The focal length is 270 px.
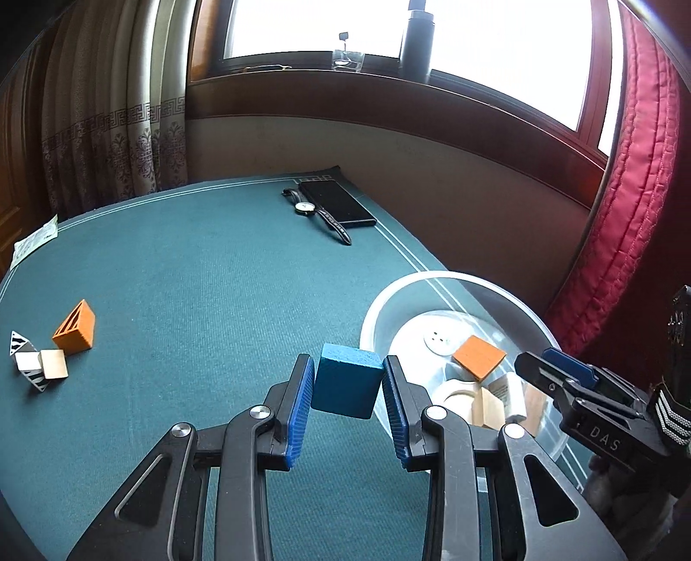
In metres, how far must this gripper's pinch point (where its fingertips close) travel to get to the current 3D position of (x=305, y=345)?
0.099

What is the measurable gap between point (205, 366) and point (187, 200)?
331 millimetres

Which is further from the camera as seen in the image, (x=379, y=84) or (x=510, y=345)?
(x=379, y=84)

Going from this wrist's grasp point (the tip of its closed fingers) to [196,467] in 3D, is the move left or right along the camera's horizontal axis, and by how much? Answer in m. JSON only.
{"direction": "left", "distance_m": 0.046}

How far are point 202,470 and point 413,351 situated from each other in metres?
0.203

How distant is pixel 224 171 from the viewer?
1.956ft

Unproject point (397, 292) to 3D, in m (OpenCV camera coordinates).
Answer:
(0.048, 0.000, 0.242)

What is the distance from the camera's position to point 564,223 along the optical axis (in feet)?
1.453

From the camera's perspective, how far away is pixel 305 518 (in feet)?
0.400

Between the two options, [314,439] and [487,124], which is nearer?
[314,439]

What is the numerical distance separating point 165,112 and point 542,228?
0.969 metres

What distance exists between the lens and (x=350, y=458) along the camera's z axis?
158 mm

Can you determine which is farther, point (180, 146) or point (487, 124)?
point (180, 146)

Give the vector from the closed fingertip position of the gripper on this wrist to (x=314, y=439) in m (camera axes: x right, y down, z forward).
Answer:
(-0.022, 0.069, 0.035)

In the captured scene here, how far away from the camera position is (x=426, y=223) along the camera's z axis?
56.1 cm

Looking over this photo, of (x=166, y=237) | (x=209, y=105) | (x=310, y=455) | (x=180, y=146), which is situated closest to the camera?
(x=310, y=455)

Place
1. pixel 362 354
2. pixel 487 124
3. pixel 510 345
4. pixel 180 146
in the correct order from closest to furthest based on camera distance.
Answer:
pixel 362 354
pixel 510 345
pixel 487 124
pixel 180 146

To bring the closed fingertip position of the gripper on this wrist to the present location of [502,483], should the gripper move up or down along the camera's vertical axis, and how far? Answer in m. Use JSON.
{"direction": "down", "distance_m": 0.019}

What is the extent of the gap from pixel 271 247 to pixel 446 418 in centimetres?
29.0

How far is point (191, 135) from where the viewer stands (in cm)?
54.0

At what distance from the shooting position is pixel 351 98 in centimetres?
43.1

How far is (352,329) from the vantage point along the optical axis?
0.803ft

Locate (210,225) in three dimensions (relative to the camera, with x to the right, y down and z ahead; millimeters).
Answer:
(-191, -94, 334)

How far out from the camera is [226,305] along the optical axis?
240mm

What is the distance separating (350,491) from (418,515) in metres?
0.052

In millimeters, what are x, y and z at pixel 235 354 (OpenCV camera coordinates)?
(-92, 52, 204)

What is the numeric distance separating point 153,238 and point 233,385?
260 millimetres
